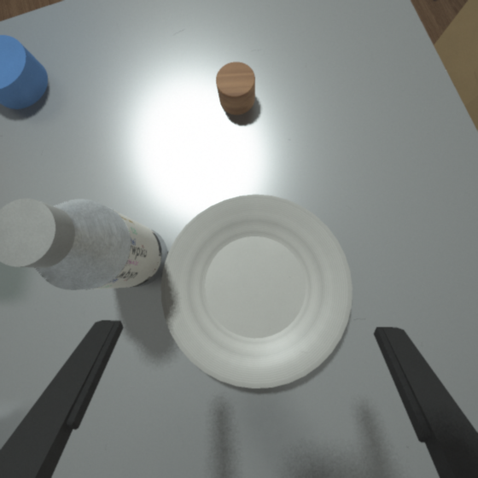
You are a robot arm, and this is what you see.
jaw tips to the plate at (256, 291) forward along the gripper's pointing direction	9.3 centimeters
sideways alignment to the plate	right 0.8 centimeters
the spot at (82, 298) sideways distance from gripper	left 14.0 centimeters
the cylinder at pixel (236, 87) sideways distance from gripper	left 1.2 centimeters
L/R of the bottle w.r.t. gripper	left
gap fingertips the cylinder at pixel (20, 75)	29.8 centimeters
the spot at (323, 467) lateral side relative to the gripper	right
required lateral move for the spot at (386, 282)	right
